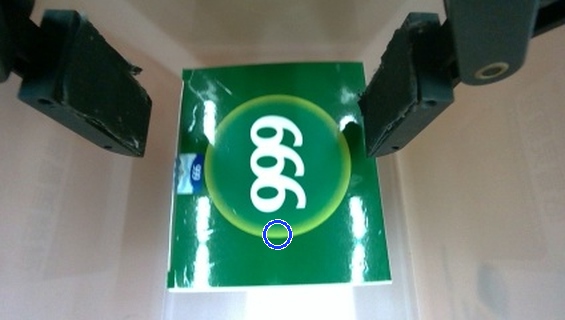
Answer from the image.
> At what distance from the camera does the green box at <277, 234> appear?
3.9 in
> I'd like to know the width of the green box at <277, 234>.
2.8 in
